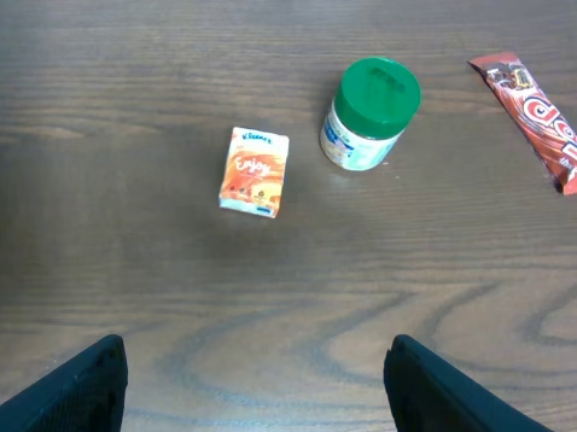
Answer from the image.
1. Would a 3.7 cm slot accommodate the green-lidded jar widthwise? (Y/N)
N
2. what is distance of the green-lidded jar to the camera
30.9 cm
3. The green-lidded jar: how long?
9.8 cm
